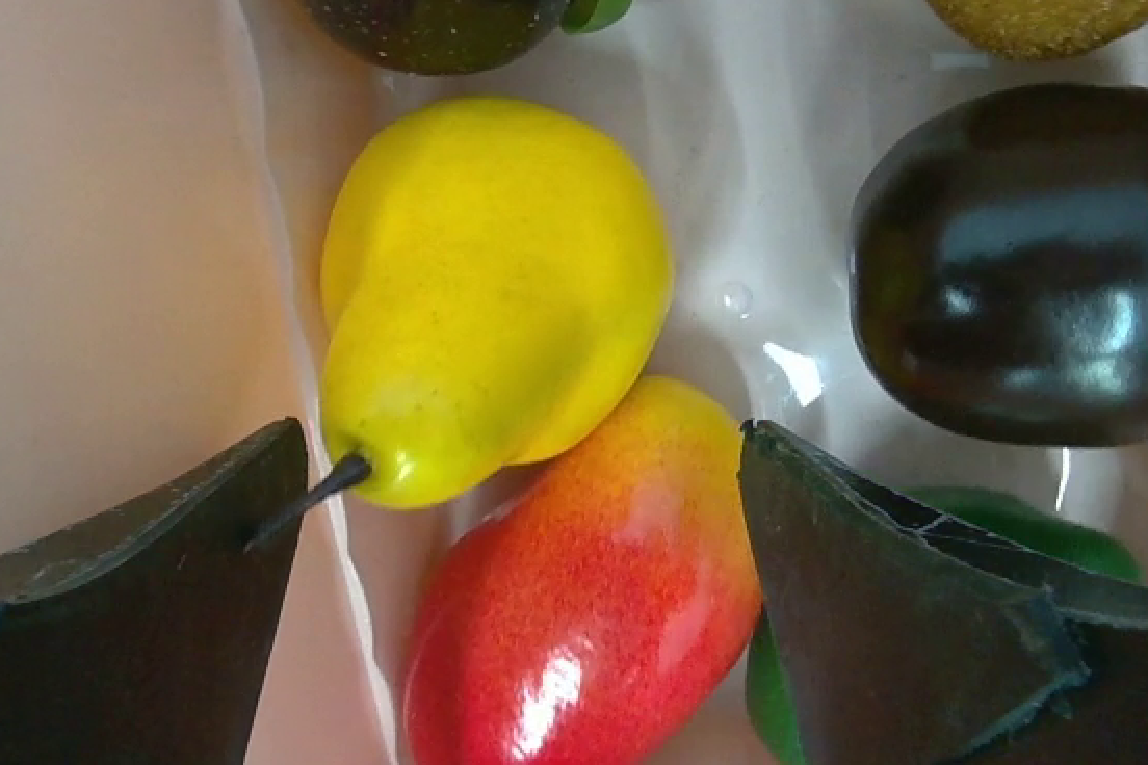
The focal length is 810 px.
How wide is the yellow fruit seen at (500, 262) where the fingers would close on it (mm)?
65 mm
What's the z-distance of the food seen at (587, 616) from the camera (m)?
0.163 m
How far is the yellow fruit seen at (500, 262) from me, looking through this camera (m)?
0.132 m
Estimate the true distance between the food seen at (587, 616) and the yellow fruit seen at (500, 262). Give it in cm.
7.7 cm
